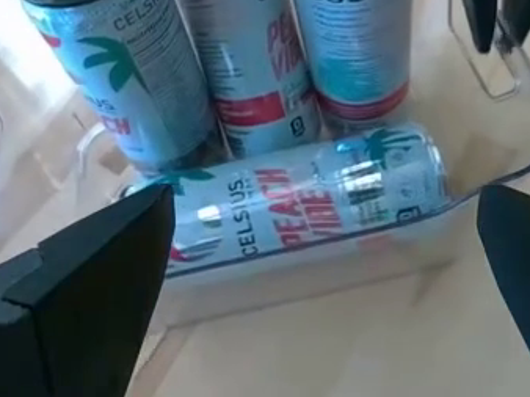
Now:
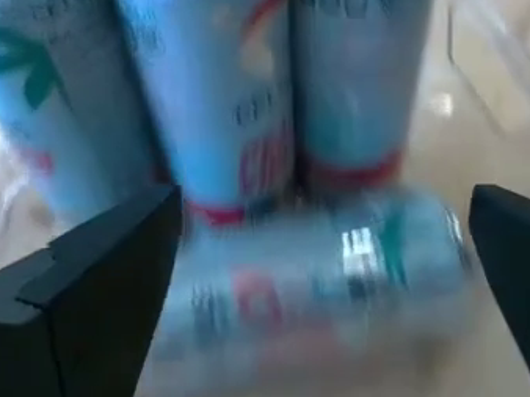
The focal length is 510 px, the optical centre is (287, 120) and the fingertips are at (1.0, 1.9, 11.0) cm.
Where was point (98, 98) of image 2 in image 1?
[163, 75]
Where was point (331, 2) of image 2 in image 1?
out of view
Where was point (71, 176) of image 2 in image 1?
[143, 136]
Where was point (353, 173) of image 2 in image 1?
[364, 108]
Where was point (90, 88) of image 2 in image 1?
[157, 69]
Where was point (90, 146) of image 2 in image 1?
[158, 114]
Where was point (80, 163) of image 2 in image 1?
[152, 128]
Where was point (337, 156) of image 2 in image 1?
[347, 97]
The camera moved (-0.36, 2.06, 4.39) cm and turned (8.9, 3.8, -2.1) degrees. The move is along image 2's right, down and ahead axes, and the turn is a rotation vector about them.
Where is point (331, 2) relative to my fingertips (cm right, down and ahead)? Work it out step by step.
Match in image 1: out of view, so can't triangulate
Depth by eye ≈ 17.2 cm
Right of the camera = (x - centre x) * depth / focal length = (331 - 287) * 17.2 / 510 = 1.5 cm
Down from the camera = (y - centre y) * depth / focal length = (2 - 120) * 17.2 / 510 = -4.0 cm
From the fingertips = (right, down, depth) - fingertips = (1.5, -4.0, 17.2) - (1.0, 1.9, 11.0) = (0.5, -5.9, 6.2) cm
Would closing now pinch that exact spot? no
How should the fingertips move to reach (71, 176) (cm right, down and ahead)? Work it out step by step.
Match in image 1: (143, 136)
Lens distortion: small
Without the rotation = (143, 136) rotated by (-8.9, -3.8, 2.1) degrees = (101, 211)
Disparity in y = 211 - 176 = 35 px
Pixels from centre = 211 - 120 = 91 px
Depth = (focal length * move down - pixels from centre * move ahead) / disparity = (510 * 2.06 - 91 * 4.39) / 35 = (1050.6 - 399.49) / 35 = 651.11 / 35 = 18.6 cm
Right of the camera = (x - centre x) * depth / focal length = (71 - 287) * 18.6 / 510 = -7.9 cm
Down from the camera = (y - centre y) * depth / focal length = (176 - 120) * 18.6 / 510 = 2.0 cm
From the fingertips = (right, down, depth) - fingertips = (-7.9, 2.0, 18.6) - (1.0, 1.9, 11.0) = (-8.9, 0.1, 7.6) cm
Would closing now pinch that exact spot? no
